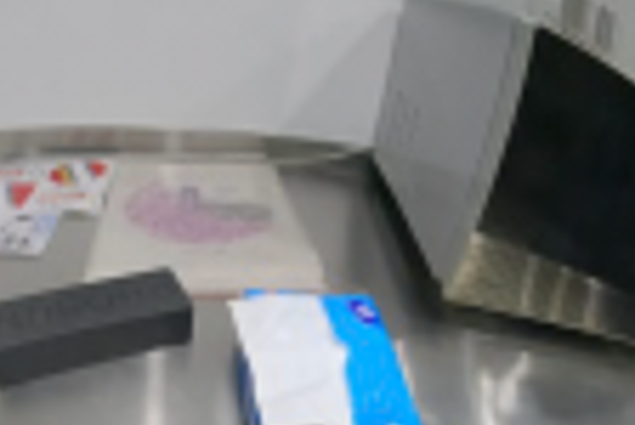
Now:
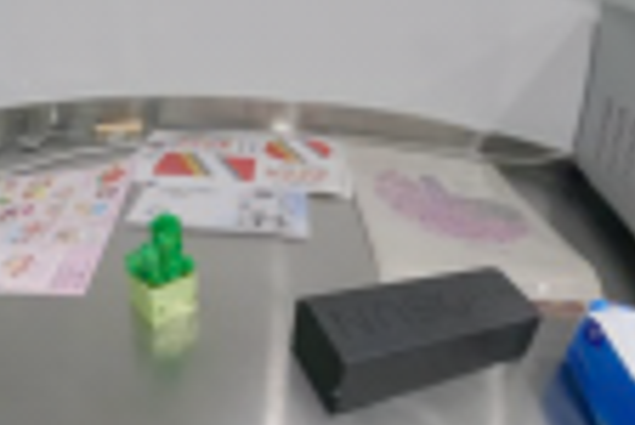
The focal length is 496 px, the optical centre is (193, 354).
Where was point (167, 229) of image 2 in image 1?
out of view
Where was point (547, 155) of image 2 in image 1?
[341, 152]
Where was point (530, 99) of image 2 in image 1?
[320, 100]
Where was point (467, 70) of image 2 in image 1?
[250, 81]
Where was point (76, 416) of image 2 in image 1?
out of view
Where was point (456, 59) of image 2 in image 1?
[238, 72]
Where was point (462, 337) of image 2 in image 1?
[95, 328]
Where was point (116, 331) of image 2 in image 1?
out of view
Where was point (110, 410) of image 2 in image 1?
out of view
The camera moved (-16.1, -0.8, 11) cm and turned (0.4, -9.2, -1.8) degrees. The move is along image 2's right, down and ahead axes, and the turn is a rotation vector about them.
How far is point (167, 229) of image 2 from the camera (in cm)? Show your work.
Same point in image 1: out of view, so can't triangulate
Depth ≈ 28.4 cm
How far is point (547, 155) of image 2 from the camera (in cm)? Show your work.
Same point in image 1: (341, 152)
Lens distortion: too large to triangulate
Depth ≈ 51.7 cm
